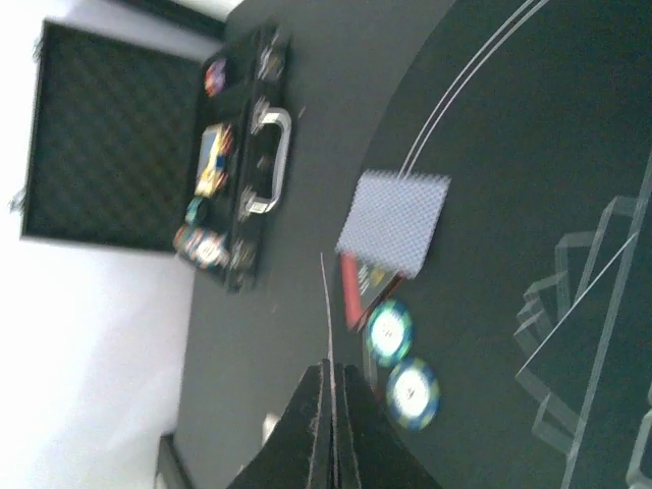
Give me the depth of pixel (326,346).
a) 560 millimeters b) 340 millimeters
b)
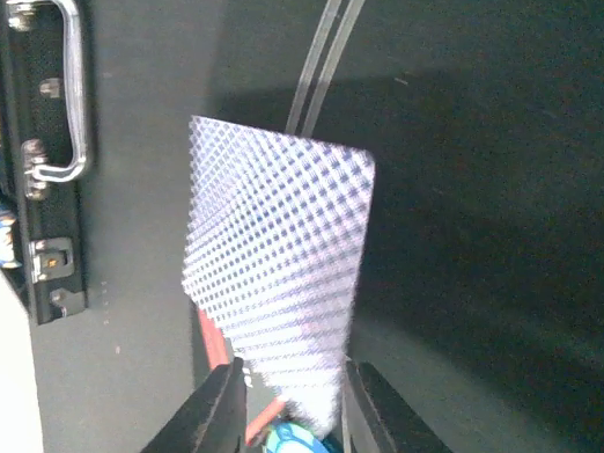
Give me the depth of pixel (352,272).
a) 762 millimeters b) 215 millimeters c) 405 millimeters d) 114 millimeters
d)
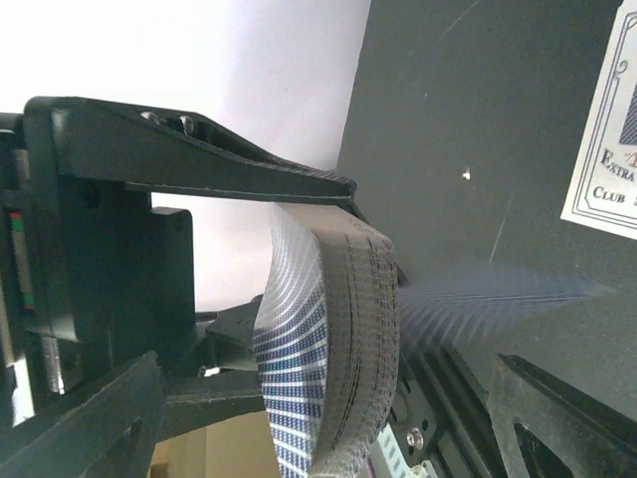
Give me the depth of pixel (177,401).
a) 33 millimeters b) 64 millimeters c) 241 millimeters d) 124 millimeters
d)
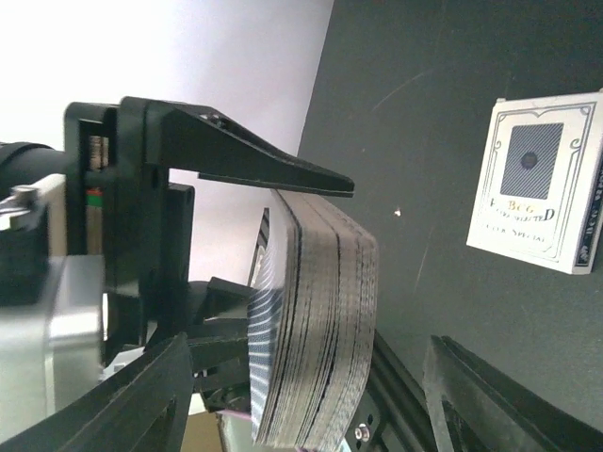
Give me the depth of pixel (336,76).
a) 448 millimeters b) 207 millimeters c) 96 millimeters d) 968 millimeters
a)
